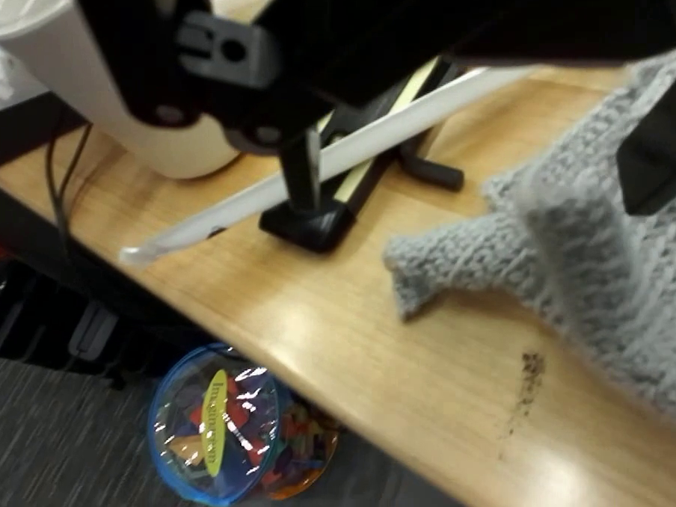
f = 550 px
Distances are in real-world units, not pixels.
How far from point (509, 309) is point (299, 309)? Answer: about 0.085 metres
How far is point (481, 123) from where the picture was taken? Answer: about 0.243 metres
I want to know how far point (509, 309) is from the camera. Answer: about 0.197 metres
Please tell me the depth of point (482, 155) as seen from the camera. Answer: about 0.234 metres
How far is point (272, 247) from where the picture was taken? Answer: about 0.252 metres
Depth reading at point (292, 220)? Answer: about 0.238 metres
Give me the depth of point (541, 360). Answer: about 0.185 metres
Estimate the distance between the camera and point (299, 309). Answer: about 0.231 metres
